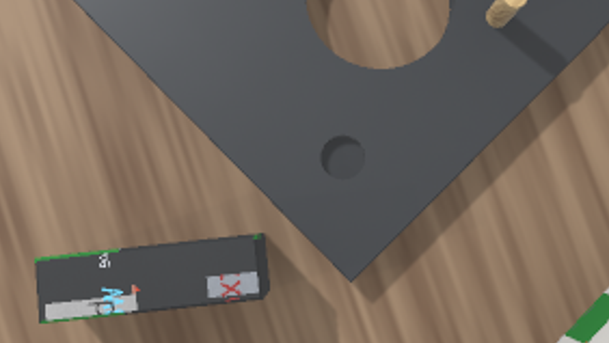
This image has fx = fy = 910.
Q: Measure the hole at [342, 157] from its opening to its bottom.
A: 0.4 cm
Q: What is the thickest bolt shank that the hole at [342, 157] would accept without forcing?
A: 1.3 cm
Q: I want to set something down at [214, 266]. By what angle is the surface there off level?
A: 0°
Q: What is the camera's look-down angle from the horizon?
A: 87°
